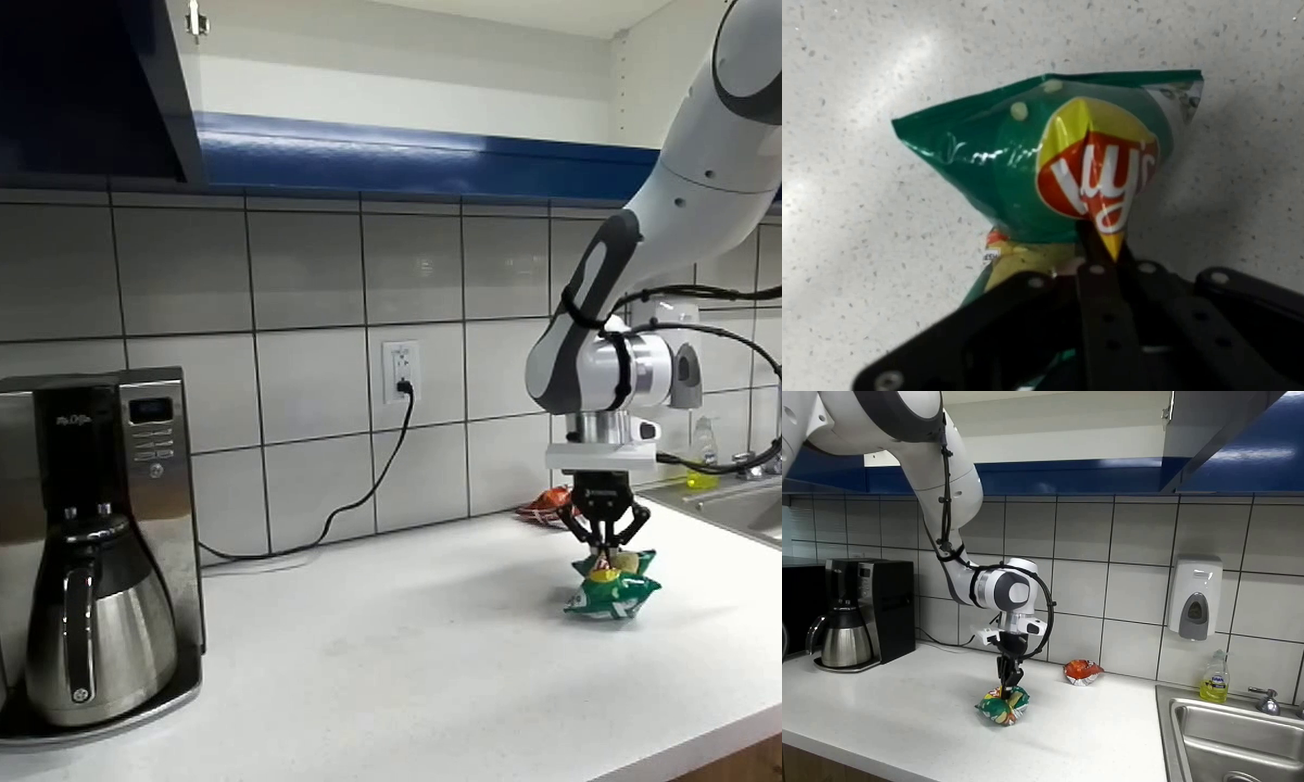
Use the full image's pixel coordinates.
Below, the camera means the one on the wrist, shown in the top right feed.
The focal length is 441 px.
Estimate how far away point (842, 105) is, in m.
0.219
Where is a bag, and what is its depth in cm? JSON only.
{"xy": [995, 165], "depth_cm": 14.0}
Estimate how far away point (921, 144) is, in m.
0.145
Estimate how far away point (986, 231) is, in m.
0.228
